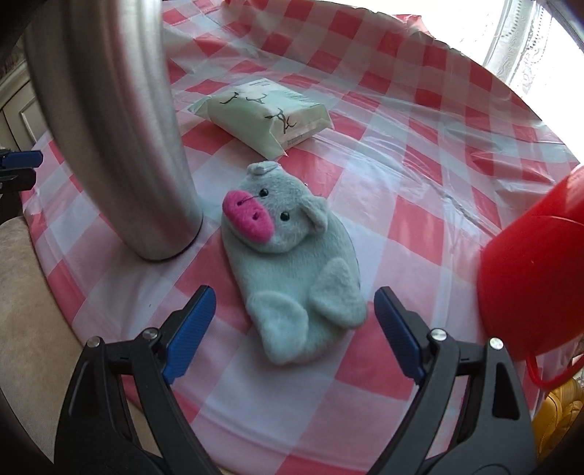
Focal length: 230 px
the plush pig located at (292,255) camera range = 13.4 centimetres
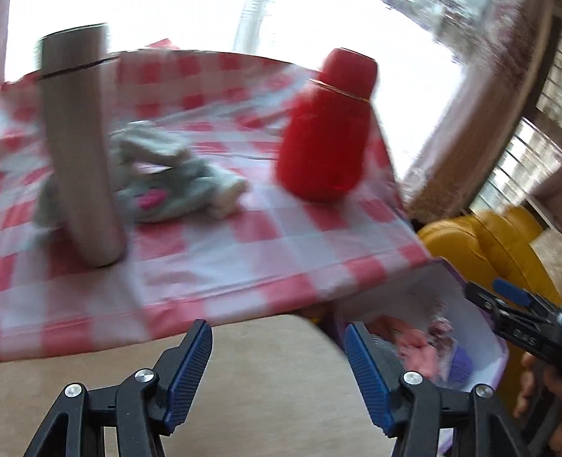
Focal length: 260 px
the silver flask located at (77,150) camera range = 14.4 centimetres
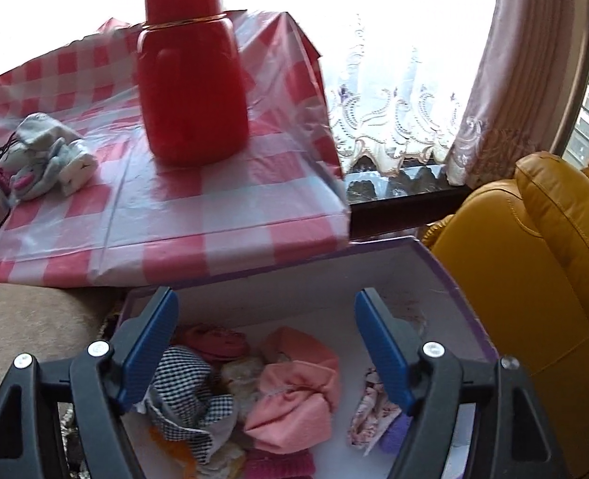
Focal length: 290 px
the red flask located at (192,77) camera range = 23.9 centimetres
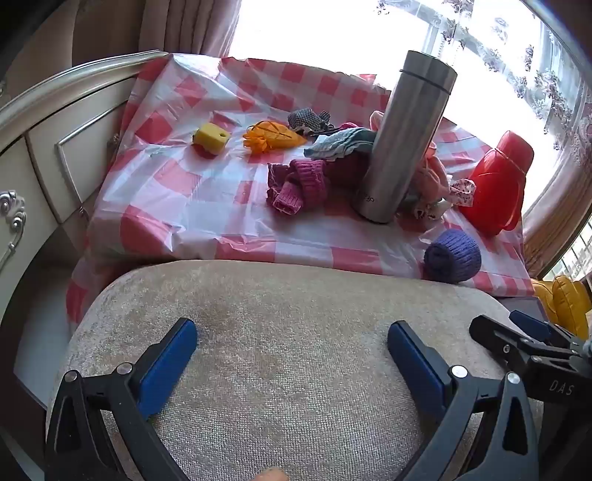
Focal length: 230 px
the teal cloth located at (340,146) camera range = 25.2 centimetres
